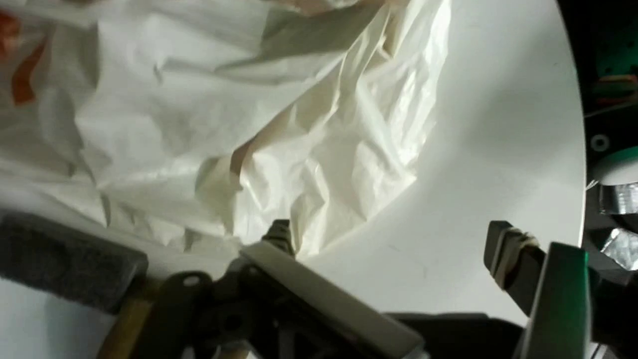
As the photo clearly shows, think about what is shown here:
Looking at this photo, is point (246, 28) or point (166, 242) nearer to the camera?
point (246, 28)

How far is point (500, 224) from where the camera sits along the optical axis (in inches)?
6.00

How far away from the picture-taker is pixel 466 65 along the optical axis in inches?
11.89

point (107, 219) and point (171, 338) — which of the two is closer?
point (171, 338)

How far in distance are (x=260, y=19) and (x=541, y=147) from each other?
234 millimetres

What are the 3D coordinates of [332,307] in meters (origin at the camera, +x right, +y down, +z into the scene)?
(0.003, 0.030, 0.087)

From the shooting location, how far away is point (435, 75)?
0.30m

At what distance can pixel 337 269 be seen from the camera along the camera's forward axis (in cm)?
30.6

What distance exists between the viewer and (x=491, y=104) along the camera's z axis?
298 mm

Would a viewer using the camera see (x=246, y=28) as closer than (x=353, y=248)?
Yes

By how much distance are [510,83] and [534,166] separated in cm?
7.0

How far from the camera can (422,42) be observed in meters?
0.27

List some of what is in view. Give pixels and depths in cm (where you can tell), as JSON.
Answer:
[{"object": "crumpled white bag", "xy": [299, 134]}, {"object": "desk", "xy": [479, 199], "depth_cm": 29.5}]

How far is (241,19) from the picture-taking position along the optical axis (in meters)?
0.23

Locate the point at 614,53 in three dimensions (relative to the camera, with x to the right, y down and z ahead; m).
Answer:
(0.324, -0.141, 0.404)

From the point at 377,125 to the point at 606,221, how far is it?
31.1 cm

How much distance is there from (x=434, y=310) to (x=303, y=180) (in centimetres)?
14.9

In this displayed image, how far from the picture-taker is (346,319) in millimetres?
84
